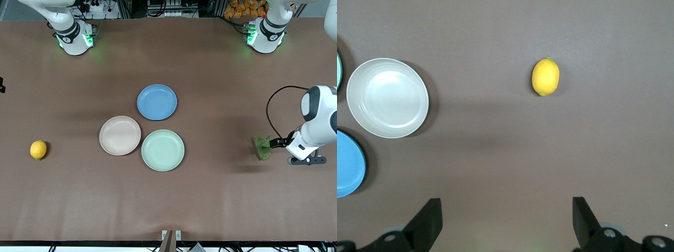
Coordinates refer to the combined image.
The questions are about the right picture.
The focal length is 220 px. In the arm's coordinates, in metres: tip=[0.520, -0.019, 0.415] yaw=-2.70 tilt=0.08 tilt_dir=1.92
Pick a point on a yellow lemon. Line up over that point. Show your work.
Yellow lemon: at (545, 77)
Going straight down, the gripper lands at: (517, 111)
Gap right in the picture ≈ 0.064 m
Gap up in the picture ≈ 0.087 m
Picture right, in the arm's axes = (cos(yaw), sin(yaw)) = (cos(-2.70), sin(-2.70)) = (-0.904, -0.427)
Picture up, in the arm's axes = (-sin(yaw), cos(yaw)) = (0.427, -0.904)
Move = gap right · picture right + gap up · picture up = 0.064 · (-0.904, -0.427) + 0.087 · (0.427, -0.904) = (-0.021, -0.106) m
Goal = tip + move = (0.520, -0.019) + (-0.021, -0.106) = (0.499, -0.125) m
Length of the move = √((-0.021)² + (-0.106)²) = 0.108 m
Lined up already (within 0.02 m)? 0.108 ≥ 0.02, so no
